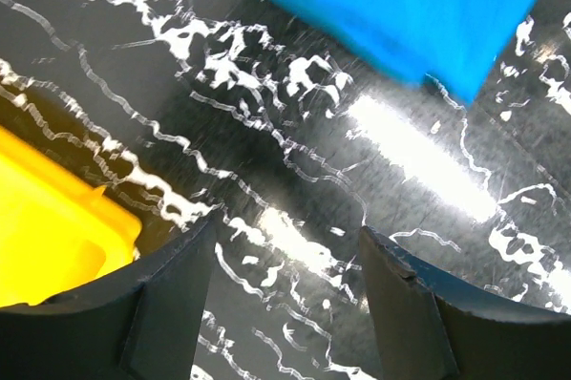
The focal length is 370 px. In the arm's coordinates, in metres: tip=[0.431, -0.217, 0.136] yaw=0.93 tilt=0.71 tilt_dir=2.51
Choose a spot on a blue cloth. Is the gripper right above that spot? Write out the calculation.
Blue cloth: pixel (436, 15)
Going straight down, the gripper lands at: (289, 187)
Offset right in the image ≈ 0.093 m
Offset up in the image ≈ 0.115 m
Image right, in the arm's axes = (cos(yaw), sin(yaw)) = (cos(0.93), sin(0.93)) = (0.598, 0.802)
Image up, in the arm's axes = (-sin(yaw), cos(yaw)) = (-0.802, 0.598)
Move = offset right * image right + offset up * image up = 0.093 * (0.598, 0.802) + 0.115 * (-0.802, 0.598) = (-0.037, 0.143) m
Target = tip + move = (0.431, -0.217) + (-0.037, 0.143) = (0.394, -0.074) m
Distance to move = sqrt((-0.037)^2 + 0.143^2) = 0.148 m
Lined up (within 0.02 m)? 0.148 >= 0.02, so no
